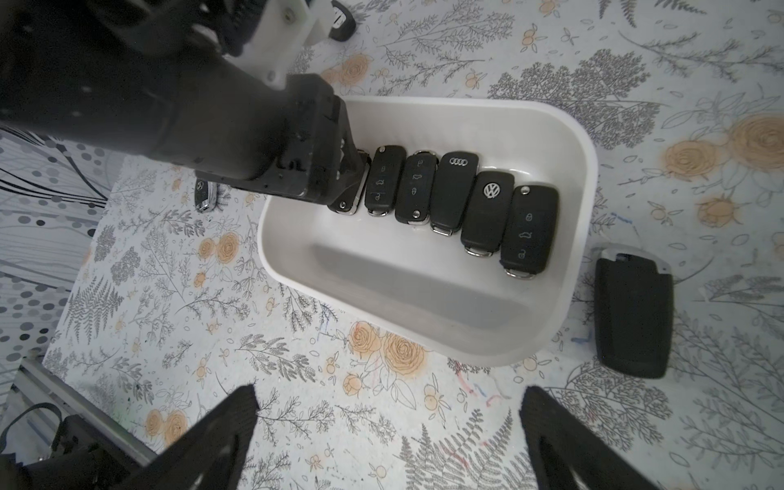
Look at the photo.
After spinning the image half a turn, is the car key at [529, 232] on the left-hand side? yes
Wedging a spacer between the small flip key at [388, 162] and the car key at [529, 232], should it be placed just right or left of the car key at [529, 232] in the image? left
